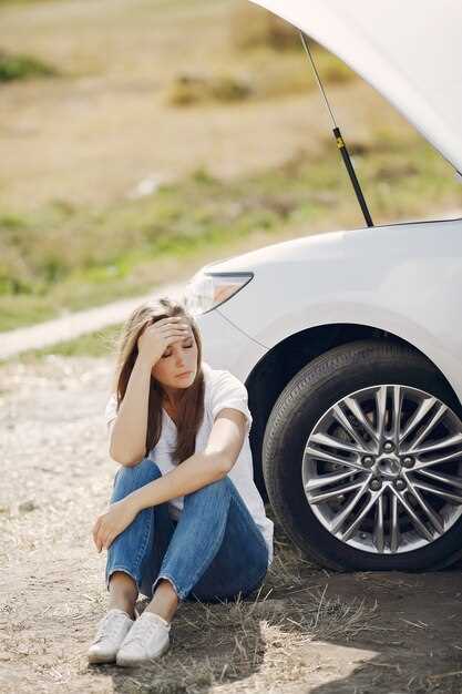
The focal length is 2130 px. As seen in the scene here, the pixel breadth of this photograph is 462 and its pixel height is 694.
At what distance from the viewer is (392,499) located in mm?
7769

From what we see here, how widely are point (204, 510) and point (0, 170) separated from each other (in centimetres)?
2967

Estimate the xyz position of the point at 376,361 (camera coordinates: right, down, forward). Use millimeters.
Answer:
(534, 55, 7816)

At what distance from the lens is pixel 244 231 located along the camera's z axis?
2906 centimetres

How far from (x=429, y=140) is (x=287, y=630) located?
5.71 feet

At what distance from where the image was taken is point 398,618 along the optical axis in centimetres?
725

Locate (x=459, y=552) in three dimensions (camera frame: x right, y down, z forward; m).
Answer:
(0.85, 0.76, 7.90)

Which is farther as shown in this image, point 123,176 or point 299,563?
point 123,176

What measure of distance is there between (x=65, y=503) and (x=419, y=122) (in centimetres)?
377

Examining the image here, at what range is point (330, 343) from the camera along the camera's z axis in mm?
8246

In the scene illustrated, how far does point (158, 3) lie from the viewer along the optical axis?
71.5 meters

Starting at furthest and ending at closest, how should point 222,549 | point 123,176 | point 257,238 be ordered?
point 123,176 > point 257,238 > point 222,549

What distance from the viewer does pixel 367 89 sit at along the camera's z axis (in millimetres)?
55524

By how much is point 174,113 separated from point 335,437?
38.4 meters

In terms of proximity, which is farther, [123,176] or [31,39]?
[31,39]

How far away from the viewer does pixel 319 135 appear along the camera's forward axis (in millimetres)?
43353

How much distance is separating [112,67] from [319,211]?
78.2 feet

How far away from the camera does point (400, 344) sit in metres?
7.90

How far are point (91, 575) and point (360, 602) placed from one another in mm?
1416

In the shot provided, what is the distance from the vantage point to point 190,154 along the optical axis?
39031 millimetres

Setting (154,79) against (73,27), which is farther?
(73,27)

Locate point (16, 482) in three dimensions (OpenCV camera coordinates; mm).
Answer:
(-1122, 708, 11090)

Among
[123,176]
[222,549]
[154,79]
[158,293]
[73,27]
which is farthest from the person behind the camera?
[73,27]
